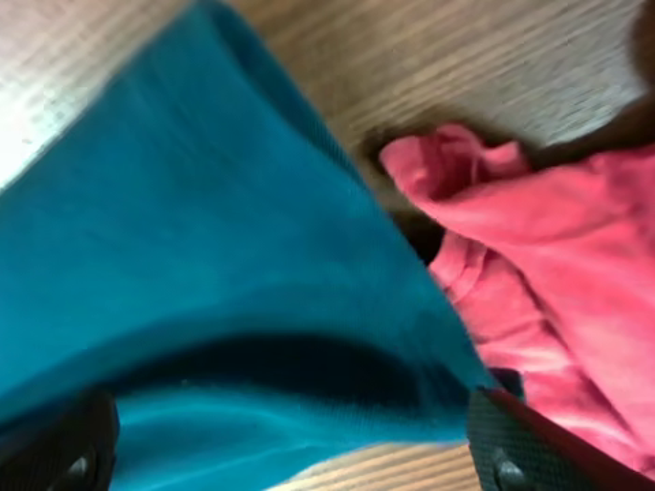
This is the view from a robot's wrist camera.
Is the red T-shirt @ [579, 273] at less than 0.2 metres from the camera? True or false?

True

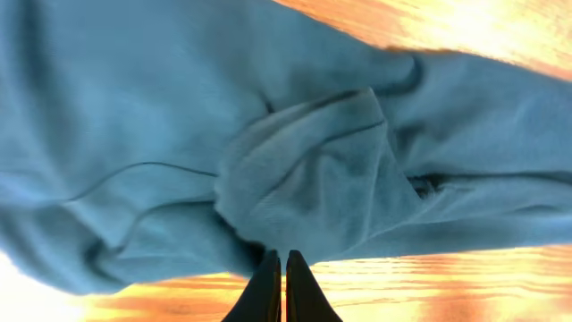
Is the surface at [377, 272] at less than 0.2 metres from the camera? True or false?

False

